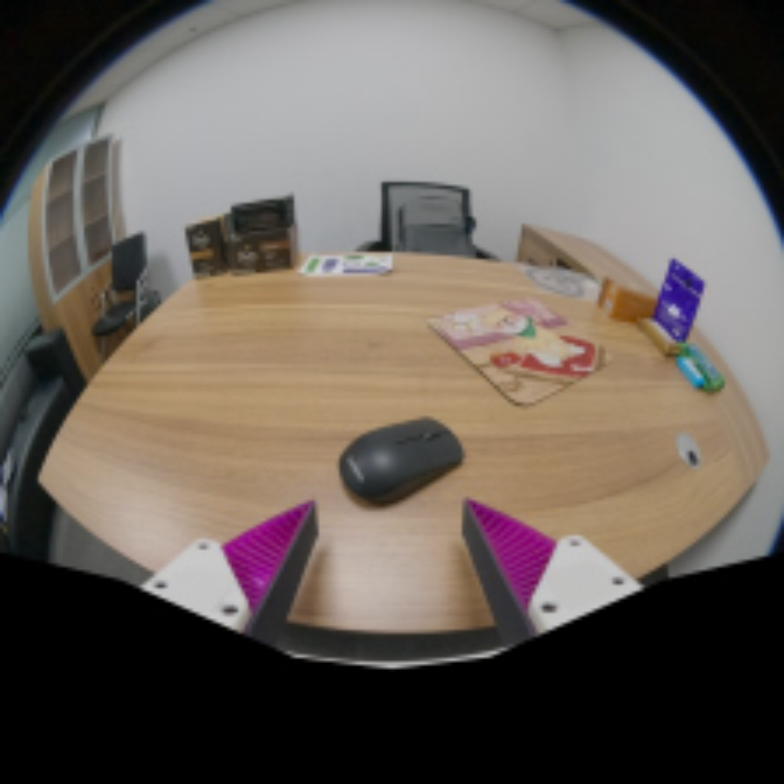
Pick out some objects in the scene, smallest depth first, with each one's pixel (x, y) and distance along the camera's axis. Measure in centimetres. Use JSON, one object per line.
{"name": "black computer mouse", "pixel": [390, 463], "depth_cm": 23.0}
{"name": "colorful mouse pad", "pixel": [516, 344], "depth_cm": 41.3}
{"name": "orange box", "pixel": [617, 302], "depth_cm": 50.4}
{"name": "black cardboard box", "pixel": [204, 239], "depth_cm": 54.9}
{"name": "black cardboard box", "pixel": [257, 250], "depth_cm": 57.5}
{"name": "black chair", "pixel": [439, 218], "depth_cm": 116.7}

